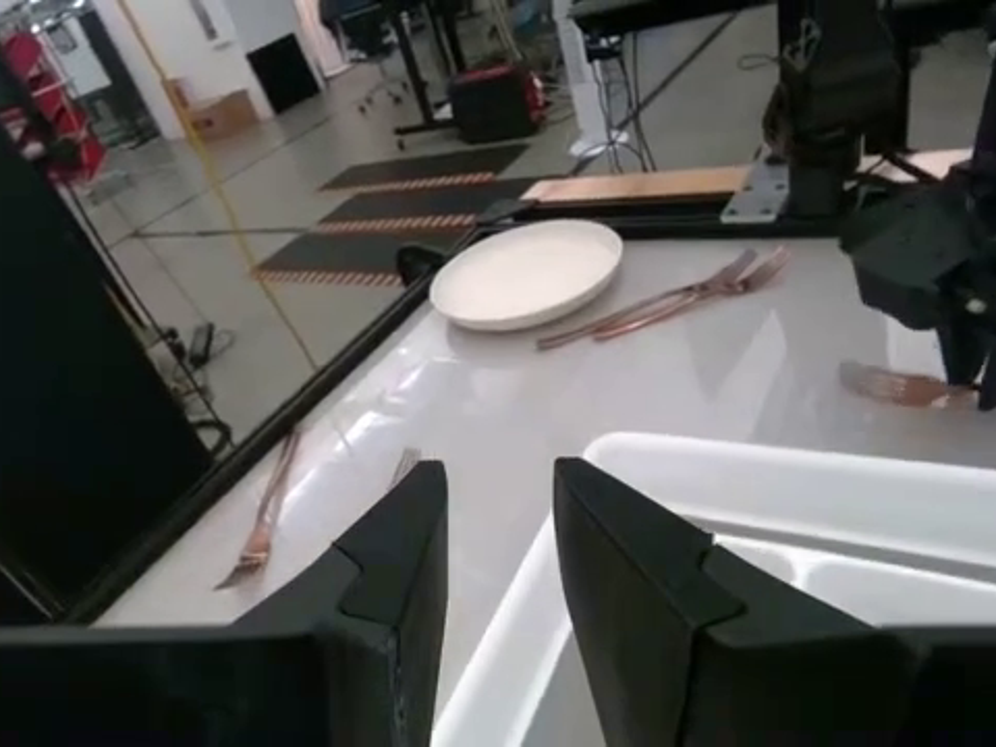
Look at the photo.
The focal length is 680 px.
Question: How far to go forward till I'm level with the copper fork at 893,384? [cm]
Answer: 31.7 cm

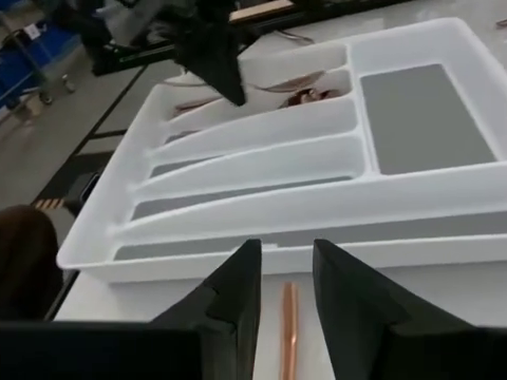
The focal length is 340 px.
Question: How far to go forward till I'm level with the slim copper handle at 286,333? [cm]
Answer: 9.2 cm

